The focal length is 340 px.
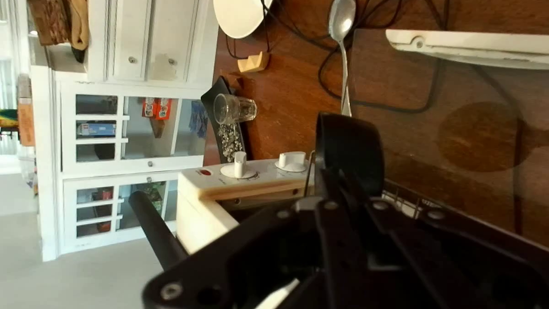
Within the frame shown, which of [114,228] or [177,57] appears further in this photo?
[114,228]

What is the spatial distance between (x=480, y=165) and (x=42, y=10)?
1612 millimetres

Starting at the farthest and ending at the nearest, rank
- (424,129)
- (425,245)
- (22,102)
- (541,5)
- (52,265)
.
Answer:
(52,265) > (22,102) > (424,129) > (541,5) > (425,245)

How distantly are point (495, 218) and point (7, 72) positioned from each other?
205.7 cm

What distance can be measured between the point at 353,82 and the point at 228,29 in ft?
0.960

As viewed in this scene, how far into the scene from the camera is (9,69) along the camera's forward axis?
64.49 inches

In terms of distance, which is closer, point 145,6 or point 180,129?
point 145,6

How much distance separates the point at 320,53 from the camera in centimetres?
45.6

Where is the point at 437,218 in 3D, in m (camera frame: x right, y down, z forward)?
(0.056, 0.022, 0.117)

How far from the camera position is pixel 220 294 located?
85mm

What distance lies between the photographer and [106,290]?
1655 millimetres

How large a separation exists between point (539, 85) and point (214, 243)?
291mm

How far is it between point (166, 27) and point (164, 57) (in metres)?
0.136

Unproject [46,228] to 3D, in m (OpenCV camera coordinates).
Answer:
(-1.145, 0.374, 1.683)

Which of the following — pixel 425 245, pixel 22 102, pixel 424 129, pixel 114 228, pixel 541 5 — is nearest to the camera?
pixel 425 245

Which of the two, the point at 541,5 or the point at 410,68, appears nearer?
the point at 541,5

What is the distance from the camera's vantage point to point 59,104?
4.826ft

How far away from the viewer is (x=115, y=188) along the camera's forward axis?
180.8cm

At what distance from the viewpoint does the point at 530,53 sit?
0.803ft

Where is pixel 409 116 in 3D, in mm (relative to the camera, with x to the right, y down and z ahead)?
(143, -40, 358)

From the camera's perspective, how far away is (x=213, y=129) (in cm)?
67.3

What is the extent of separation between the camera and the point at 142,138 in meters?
1.877

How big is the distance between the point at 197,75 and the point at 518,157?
166.0cm
